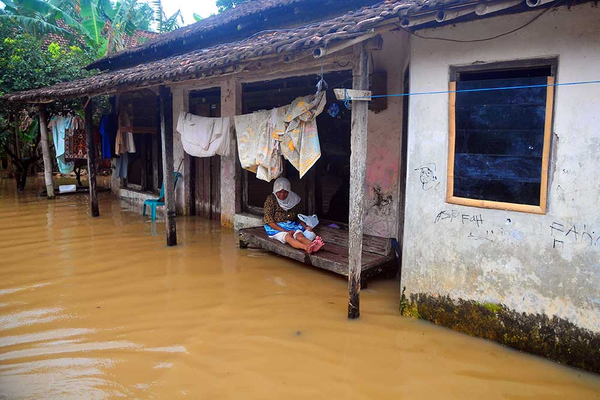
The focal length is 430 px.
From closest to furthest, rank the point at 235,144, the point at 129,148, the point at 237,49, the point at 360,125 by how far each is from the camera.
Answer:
the point at 360,125 → the point at 237,49 → the point at 235,144 → the point at 129,148

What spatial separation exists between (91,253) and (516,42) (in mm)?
6627

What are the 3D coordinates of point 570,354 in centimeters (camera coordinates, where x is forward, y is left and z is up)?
(365, -230, -131)

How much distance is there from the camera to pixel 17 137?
1444cm

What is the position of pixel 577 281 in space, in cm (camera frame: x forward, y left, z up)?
(359, -233, -68)

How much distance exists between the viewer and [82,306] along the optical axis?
4945mm

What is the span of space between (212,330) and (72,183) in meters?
14.9

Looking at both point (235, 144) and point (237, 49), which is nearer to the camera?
point (237, 49)

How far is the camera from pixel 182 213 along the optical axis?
10328mm

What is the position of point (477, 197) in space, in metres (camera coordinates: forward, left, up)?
(4.12, -1.71, 0.03)

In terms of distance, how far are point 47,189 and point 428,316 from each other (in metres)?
11.6

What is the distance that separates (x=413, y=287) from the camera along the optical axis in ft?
15.0

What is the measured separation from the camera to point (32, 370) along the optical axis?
363 centimetres

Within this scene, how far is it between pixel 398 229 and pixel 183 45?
291 inches

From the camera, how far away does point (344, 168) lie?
22.7 ft

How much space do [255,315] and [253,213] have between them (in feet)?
13.1

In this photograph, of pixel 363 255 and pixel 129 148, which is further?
pixel 129 148

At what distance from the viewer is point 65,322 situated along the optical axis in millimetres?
4520

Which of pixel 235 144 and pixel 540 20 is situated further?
pixel 235 144

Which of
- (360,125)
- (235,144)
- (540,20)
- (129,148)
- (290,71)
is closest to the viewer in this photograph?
(540,20)

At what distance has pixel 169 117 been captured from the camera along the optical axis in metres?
7.29

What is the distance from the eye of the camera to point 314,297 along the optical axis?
5234mm

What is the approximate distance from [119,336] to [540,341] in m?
3.95
